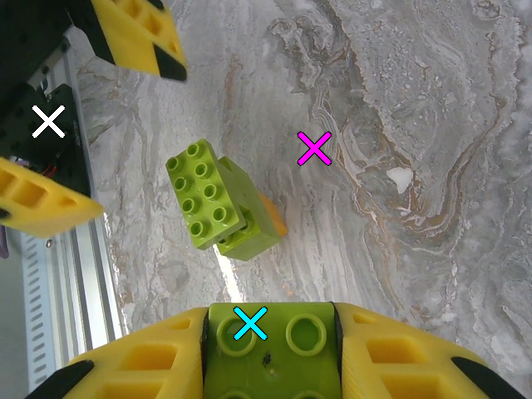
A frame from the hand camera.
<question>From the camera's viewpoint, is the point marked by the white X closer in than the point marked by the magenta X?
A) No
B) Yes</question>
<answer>A</answer>
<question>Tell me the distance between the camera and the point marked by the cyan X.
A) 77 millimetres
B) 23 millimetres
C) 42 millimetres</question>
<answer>A</answer>
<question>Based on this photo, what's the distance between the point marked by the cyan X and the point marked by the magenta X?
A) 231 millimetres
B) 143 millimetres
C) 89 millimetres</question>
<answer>A</answer>
